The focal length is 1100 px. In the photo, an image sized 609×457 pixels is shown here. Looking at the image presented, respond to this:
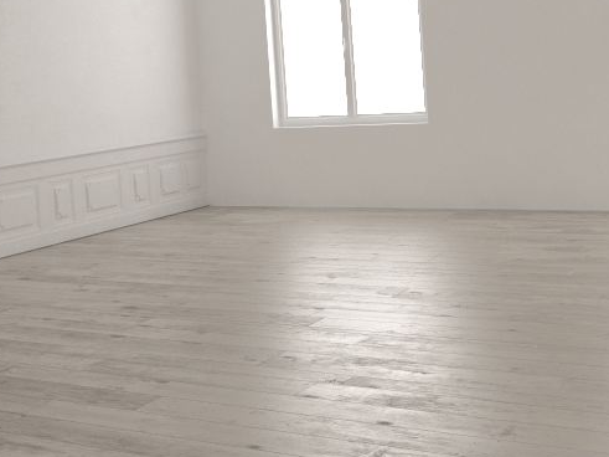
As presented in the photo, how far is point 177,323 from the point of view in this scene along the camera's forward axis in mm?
6567

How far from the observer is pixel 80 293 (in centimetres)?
762

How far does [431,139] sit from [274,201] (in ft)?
6.25

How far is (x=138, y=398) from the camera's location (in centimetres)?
514

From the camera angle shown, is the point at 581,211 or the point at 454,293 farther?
the point at 581,211

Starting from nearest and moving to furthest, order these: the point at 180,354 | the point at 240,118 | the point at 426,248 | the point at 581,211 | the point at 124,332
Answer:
the point at 180,354
the point at 124,332
the point at 426,248
the point at 581,211
the point at 240,118

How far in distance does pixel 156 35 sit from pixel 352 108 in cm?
216

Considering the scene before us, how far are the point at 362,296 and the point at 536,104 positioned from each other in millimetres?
3868

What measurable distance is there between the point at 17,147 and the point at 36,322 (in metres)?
3.05

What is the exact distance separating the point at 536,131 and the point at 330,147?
2.14m

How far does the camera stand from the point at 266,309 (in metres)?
6.79

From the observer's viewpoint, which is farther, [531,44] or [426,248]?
[531,44]

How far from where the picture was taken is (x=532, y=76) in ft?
33.1

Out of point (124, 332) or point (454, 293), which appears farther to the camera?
point (454, 293)

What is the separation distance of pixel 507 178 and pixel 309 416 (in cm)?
604

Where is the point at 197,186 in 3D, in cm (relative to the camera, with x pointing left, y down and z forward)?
(115, -45, 1187)

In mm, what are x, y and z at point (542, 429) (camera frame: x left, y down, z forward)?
(-917, 763, 4460)

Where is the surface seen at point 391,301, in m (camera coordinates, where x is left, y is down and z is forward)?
(-0.52, 0.43, 6.84)

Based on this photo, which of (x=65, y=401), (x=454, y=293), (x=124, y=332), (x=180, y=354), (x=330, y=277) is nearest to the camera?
(x=65, y=401)

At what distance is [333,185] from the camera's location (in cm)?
1126

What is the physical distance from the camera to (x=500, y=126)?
1030 centimetres

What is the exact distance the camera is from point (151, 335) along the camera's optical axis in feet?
20.7

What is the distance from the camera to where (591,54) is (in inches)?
385
